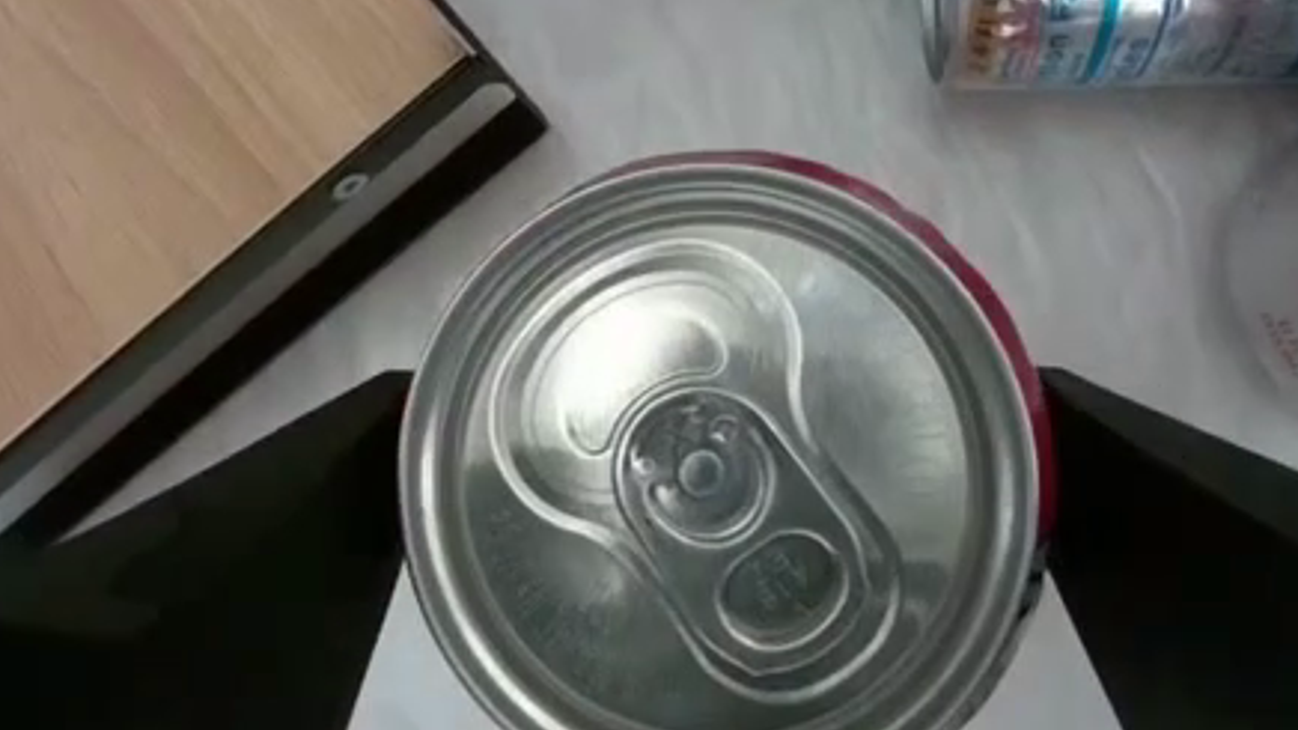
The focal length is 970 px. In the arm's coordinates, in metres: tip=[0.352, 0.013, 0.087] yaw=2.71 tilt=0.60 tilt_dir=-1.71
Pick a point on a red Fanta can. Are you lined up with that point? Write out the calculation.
Red Fanta can: at (718, 454)
Going straight down, the gripper lands at: (708, 411)
Error right in the image ≈ 0.003 m
Error up in the image ≈ -0.005 m
Image right, in the arm's axes = (cos(yaw), sin(yaw)) = (cos(2.71), sin(2.71)) = (-0.908, 0.418)
Image up, in the arm's axes = (-sin(yaw), cos(yaw)) = (-0.418, -0.908)
Move = error right × image right + error up × image up = 0.003 × (-0.908, 0.418) + (-0.005) × (-0.418, -0.908) = (-0.001, 0.006) m
Goal = tip + move = (0.352, 0.013) + (-0.001, 0.006) = (0.351, 0.019) m
Distance to move = √((-0.001)² + 0.006²) = 0.006 m
Lined up (within 0.02 m)? 0.006 < 0.02, so yes
